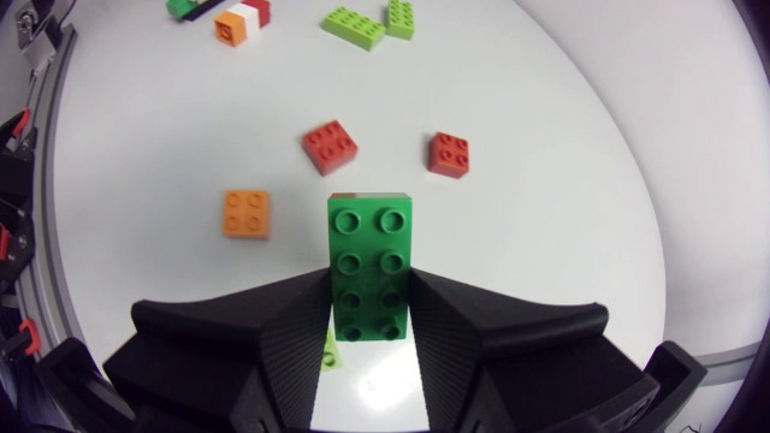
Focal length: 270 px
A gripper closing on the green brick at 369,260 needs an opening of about 1.2 in.
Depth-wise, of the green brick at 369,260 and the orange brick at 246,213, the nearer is the green brick.
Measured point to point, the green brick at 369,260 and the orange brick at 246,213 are 4.3 in apart.
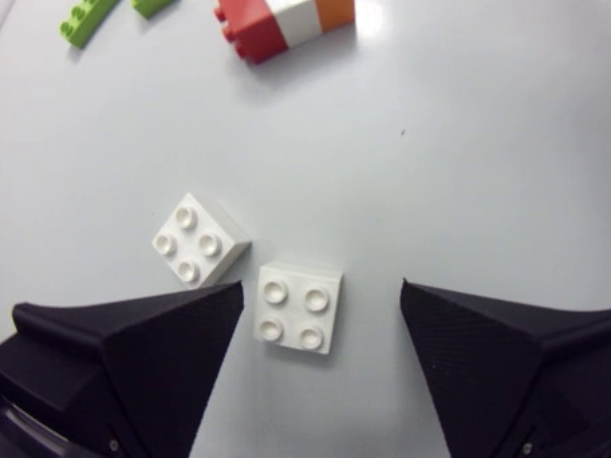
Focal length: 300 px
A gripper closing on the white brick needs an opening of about 1.2 in.
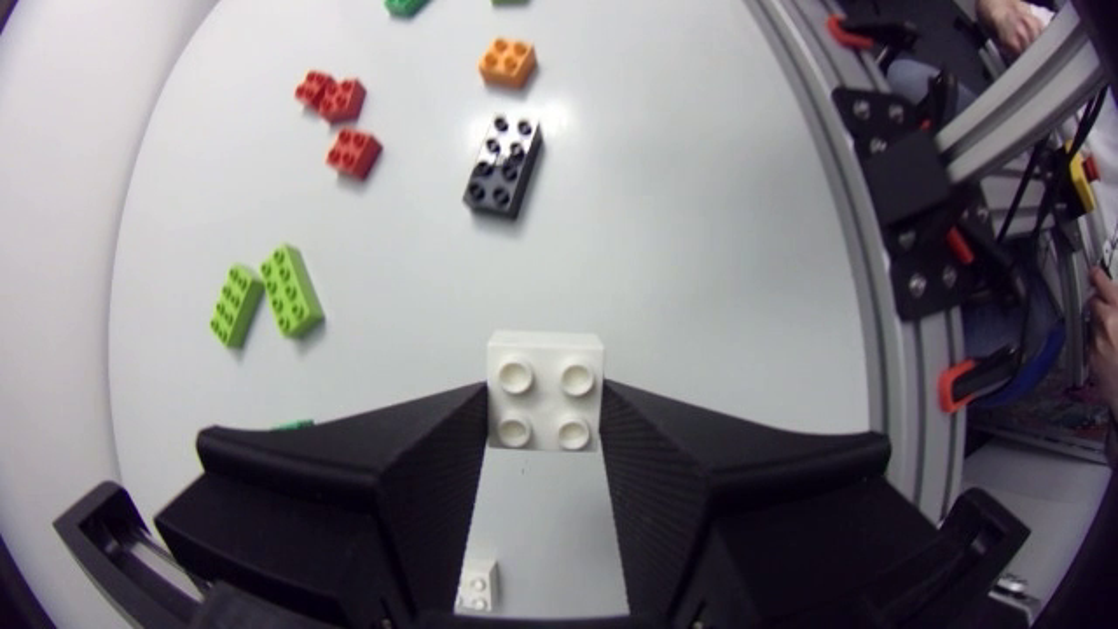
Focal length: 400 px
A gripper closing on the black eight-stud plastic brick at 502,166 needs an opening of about 1.4 in.
